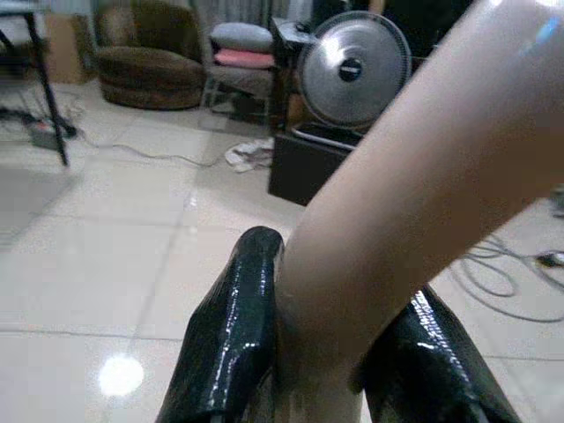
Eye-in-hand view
What depth would a depth sensor at the camera report for the round grey fan @ [352, 71]? A rough figure will do. Don't use digits.
=> one thousand two hundred thirty-seven millimetres
Please give distance of the spot at [333, 41] from the round grey fan @ [352, 71]. A rough figure will do. Don't use digits.
=> one hundred twenty-two millimetres
is the camera less than 98 millimetres away from the spot at [477, 239]
=> yes
Pick the nearer of the spot at [520, 398] and the spot at [333, 41].
=> the spot at [520, 398]
Is the camera more than 700 millimetres away from the spot at [348, 56]?
=> yes
what depth is the spot at [345, 398] at
A rough figure will do. Don't use digits.
=> seventy millimetres
Find the distance between the spot at [510, 173] and the camera. A rough figure will do. Don't use digits.
=> sixty millimetres
Could you tell me how far apart the spot at [345, 398] and the spot at [348, 56] really are? A rough figure will do. Don't use digits.
=> one thousand three hundred seven millimetres
